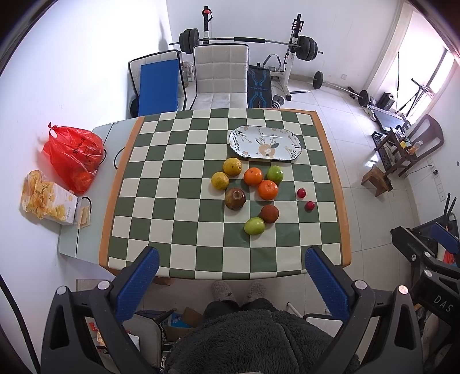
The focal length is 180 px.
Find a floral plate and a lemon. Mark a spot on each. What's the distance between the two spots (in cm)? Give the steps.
Floral plate: pixel (254, 142), depth ≈ 63.2 cm
Lemon: pixel (219, 179), depth ≈ 52.5 cm
Difference in the image plane ≈ 19.5 cm
Depth difference = 63.2 - 52.5 = 10.7 cm
Distance = sqrt(difference in the image plane^2 + depth difference^2) = sqrt(19.5^2 + 10.7^2) = 22.2 cm
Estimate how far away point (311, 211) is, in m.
0.537
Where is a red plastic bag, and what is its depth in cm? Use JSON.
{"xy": [85, 153], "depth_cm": 51.0}
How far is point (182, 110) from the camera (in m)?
1.134
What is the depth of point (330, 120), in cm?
170.4
